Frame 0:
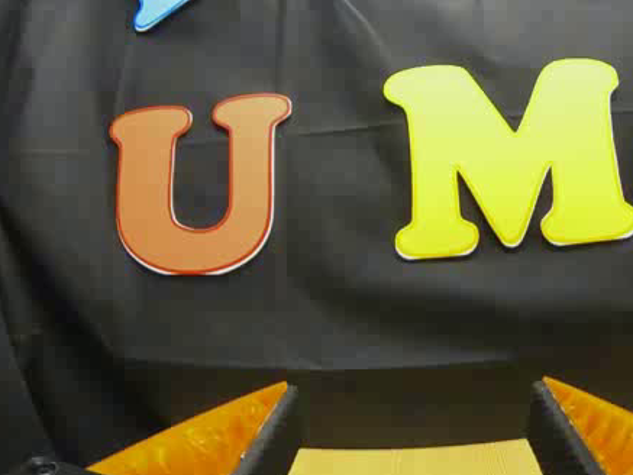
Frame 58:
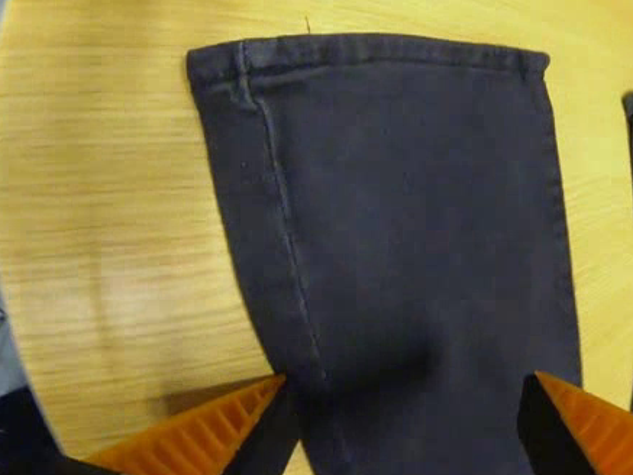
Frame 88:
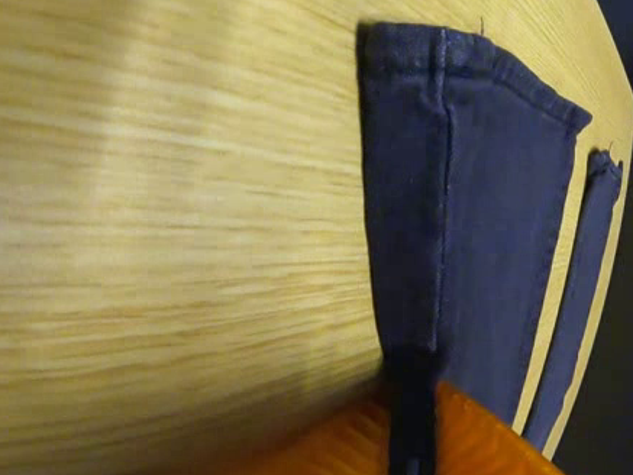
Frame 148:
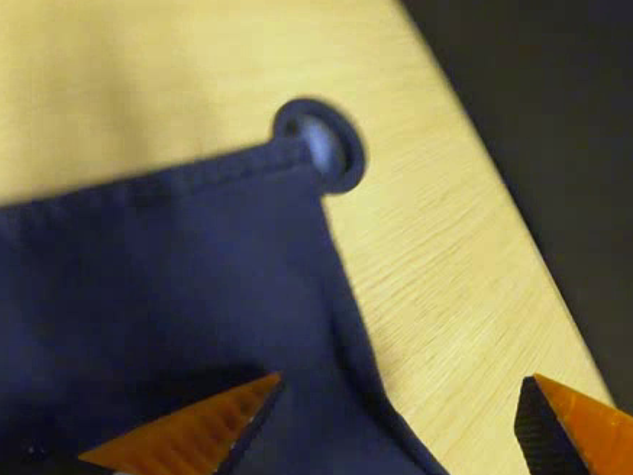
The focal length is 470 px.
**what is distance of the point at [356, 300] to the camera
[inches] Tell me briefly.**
8.8 inches or so.

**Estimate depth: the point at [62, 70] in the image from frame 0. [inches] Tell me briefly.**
Approximately 30.3 inches.

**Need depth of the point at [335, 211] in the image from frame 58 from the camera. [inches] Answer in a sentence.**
The depth is 5.6 inches.

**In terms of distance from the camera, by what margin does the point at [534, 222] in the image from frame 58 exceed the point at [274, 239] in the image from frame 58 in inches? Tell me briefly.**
by 2.6 inches

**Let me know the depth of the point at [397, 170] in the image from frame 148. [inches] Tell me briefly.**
Estimated at 10.5 inches.

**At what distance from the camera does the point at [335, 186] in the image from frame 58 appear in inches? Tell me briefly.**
5.6 inches, roughly.

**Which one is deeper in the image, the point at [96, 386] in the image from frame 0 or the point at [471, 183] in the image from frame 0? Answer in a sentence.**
The point at [96, 386] in the image from frame 0, it's more distant.

